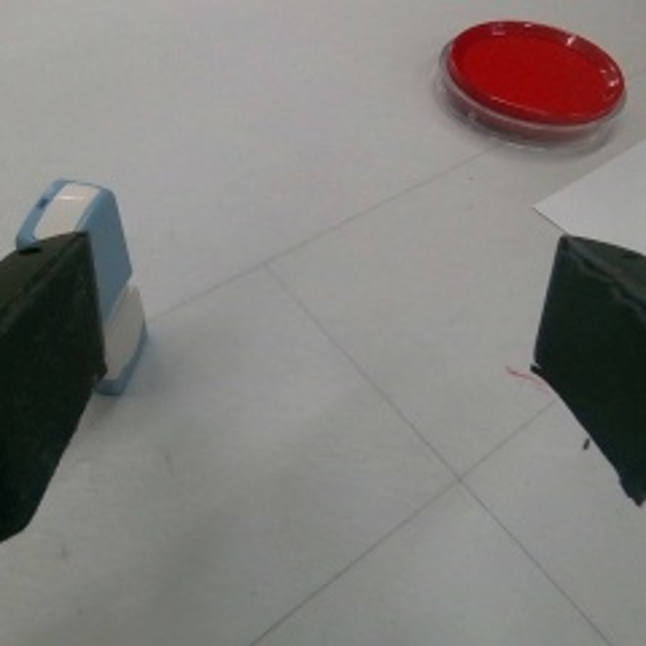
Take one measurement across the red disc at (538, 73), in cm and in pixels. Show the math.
Actual size ≈ 7.3 cm
Edge pixels: (451, 56), (623, 90)
Apparent size = √((623 − 451)² + (90 − 56)²) = 175 px
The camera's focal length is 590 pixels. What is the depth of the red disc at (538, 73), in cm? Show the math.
Distance from the camera = focal length × actual size ÷ apparent size = 590 × 7.3 ÷ 175 = 24.6 cm
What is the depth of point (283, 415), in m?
0.17
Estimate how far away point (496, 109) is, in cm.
23.7
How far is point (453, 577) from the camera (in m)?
0.14
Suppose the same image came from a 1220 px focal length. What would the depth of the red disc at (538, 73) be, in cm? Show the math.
Distance from the camera = focal length × actual size ÷ apparent size = 1220 × 7.3 ÷ 175 = 50.9 cm
